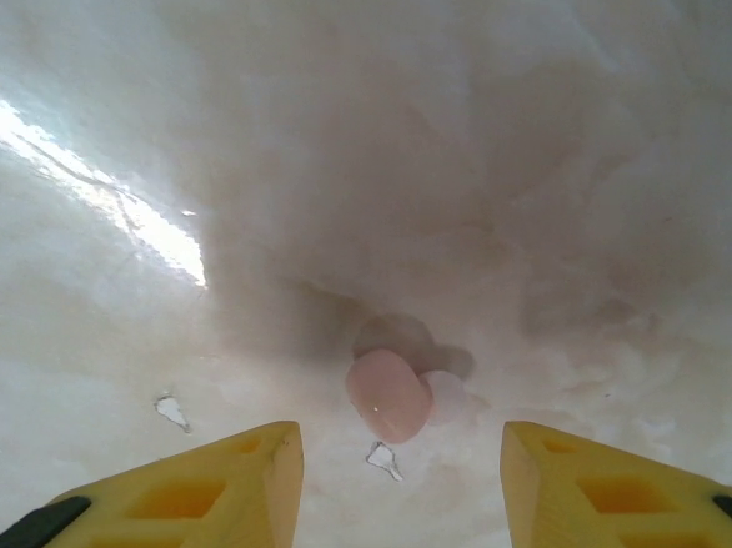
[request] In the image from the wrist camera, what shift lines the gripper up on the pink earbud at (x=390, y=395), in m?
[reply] left: 0.002 m / up: 0.006 m
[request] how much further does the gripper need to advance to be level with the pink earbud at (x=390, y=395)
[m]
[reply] 0.007 m
